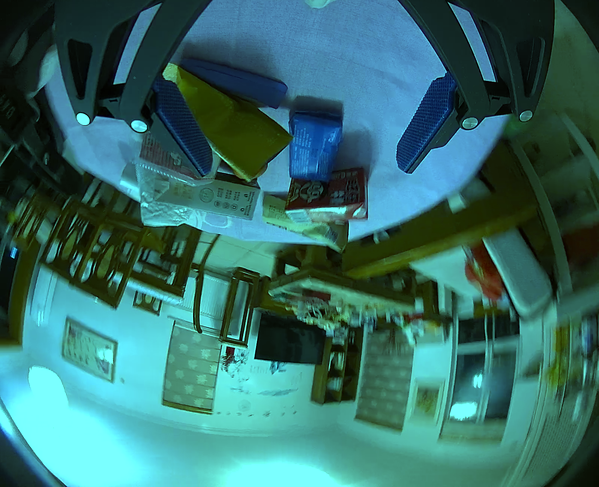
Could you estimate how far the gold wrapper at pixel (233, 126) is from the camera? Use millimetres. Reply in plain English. Approximately 182 mm.
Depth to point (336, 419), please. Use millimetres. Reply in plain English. Maybe 3668 mm.
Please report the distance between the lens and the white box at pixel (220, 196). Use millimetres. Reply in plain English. Its depth is about 250 mm.
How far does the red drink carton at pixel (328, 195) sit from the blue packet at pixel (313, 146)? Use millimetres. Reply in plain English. 65 mm
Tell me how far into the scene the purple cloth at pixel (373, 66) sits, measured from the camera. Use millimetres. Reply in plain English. 151 mm or so.
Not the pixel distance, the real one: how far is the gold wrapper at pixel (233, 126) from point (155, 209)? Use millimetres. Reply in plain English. Roughly 173 mm in a straight line.
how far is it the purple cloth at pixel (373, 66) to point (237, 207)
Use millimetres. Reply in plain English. About 209 mm, straight-line.
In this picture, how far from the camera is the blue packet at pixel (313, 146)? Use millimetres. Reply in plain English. It's about 220 mm away.
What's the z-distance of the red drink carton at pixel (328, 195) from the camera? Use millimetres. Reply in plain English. It's 265 mm away.
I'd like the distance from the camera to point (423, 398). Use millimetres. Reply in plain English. Estimated at 2584 mm.
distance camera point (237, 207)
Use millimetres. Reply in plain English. 264 mm, roughly.
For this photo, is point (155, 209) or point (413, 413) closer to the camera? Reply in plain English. Pretty sure it's point (155, 209).
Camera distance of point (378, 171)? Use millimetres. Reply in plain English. Roughly 265 mm from the viewpoint.
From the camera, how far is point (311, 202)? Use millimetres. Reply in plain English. Its depth is about 268 mm.
